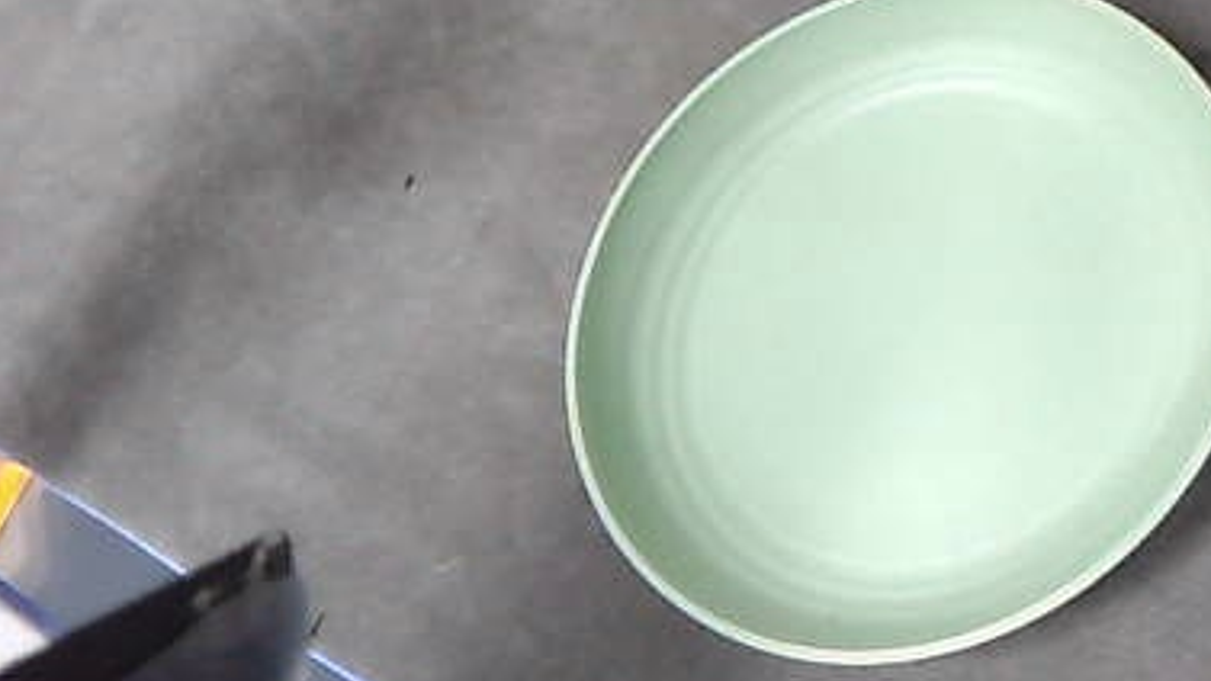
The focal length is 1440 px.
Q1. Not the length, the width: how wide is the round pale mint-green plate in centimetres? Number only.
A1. 19.5

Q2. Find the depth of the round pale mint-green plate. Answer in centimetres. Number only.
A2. 40.4

